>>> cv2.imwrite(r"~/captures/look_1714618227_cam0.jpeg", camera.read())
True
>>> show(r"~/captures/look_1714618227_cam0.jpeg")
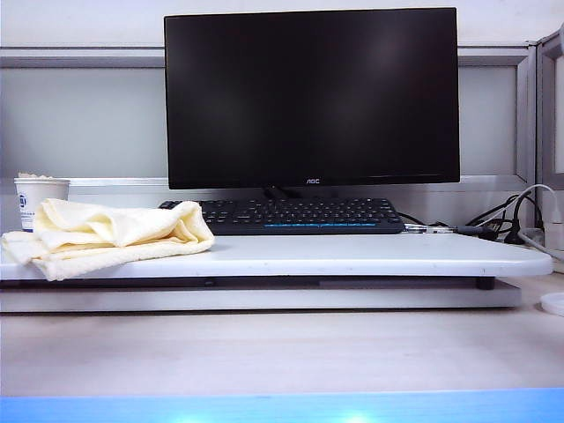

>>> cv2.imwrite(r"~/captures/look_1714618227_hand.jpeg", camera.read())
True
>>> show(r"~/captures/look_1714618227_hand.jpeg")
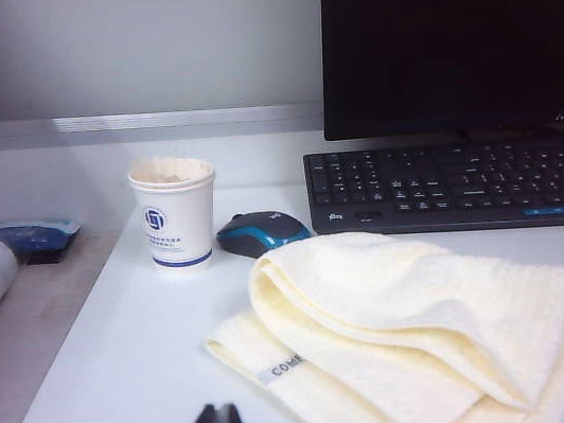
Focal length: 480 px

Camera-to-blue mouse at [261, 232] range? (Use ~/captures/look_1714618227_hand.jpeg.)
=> Roughly 0.447 m from the viewpoint.
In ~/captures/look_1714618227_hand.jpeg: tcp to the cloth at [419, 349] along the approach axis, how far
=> About 0.151 m, forward only.
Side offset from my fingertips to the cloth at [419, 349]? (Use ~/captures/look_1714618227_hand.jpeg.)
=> Roughly 0.097 m right for the cloth at [419, 349].
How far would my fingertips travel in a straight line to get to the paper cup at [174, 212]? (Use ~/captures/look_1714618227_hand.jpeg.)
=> Distance is 0.313 m.
